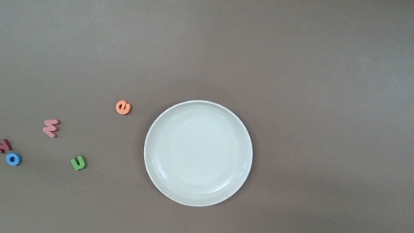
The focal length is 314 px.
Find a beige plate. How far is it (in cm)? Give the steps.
Location: (198, 153)
Opposite edges: (143, 153), (253, 153)
Size in pixels = 253 - 143 = 110 px
True size ≈ 20.2 cm
Depth = focal length * true size / size in pixels = 314 * 20.2 / 110 = 57.7 cm
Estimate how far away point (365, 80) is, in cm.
57.0
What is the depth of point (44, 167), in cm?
60.8
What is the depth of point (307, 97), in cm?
57.7
